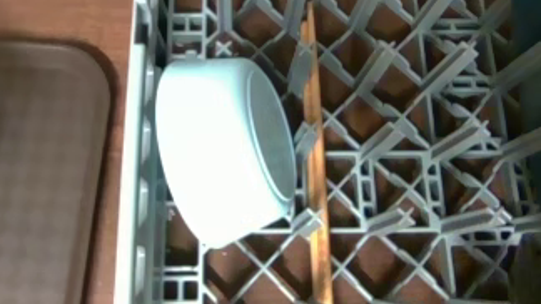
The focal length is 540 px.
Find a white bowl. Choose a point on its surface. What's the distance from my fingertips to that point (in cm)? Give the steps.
Where the fingertips would meet: pixel (234, 282), depth ≈ 9.5 cm
White bowl: pixel (227, 156), depth ≈ 29.4 cm
Forward = object depth - fingertip depth = 29.4 - 9.5 = 19.9 cm
Right of the fingertips ≈ -0.4 cm
Down from the fingertips ≈ 0.4 cm
Straight-line distance = √(forward² + right² + down²) = √(19.9² + (-0.4)² + 0.4²) = 19.9 cm
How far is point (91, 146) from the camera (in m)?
0.414
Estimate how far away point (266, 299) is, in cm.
37.8
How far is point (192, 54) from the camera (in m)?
0.428
